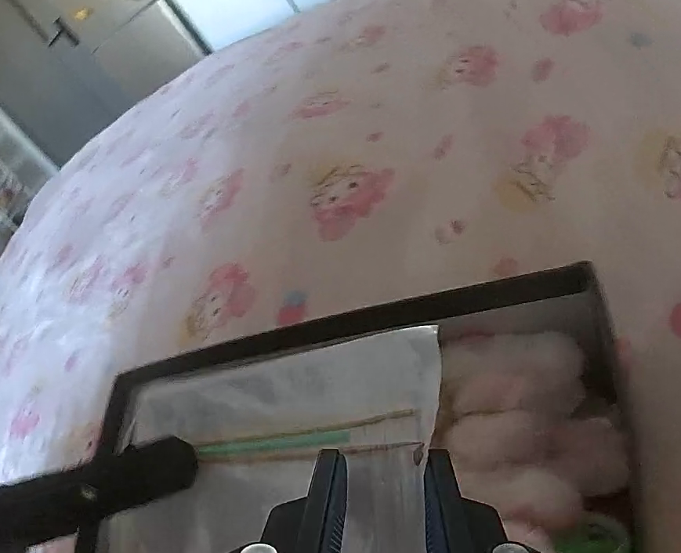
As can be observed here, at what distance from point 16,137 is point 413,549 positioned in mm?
3217

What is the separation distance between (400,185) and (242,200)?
19.5 cm

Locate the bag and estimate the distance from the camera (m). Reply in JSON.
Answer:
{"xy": [292, 412], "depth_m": 0.145}

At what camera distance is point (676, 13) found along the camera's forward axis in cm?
26.4

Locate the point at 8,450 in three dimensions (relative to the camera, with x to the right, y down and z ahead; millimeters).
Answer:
(-470, 221, 524)

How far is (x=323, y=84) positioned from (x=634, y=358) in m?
0.563

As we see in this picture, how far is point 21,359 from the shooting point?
0.663m

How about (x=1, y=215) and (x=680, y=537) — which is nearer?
(x=680, y=537)

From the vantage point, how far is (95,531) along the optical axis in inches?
9.43

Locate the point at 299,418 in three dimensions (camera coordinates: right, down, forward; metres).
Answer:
(-0.013, 0.043, 0.143)

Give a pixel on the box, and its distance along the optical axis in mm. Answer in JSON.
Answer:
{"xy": [356, 318], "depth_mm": 225}

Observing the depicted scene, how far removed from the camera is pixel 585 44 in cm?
33.3

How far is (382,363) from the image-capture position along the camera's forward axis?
13.4cm

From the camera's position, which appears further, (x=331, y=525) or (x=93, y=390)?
(x=93, y=390)

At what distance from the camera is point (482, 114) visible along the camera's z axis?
0.412 m

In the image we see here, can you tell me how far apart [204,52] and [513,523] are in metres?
2.094

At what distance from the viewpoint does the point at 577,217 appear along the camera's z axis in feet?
0.923

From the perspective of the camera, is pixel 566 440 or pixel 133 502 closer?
pixel 133 502

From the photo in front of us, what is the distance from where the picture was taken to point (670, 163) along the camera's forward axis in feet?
0.728
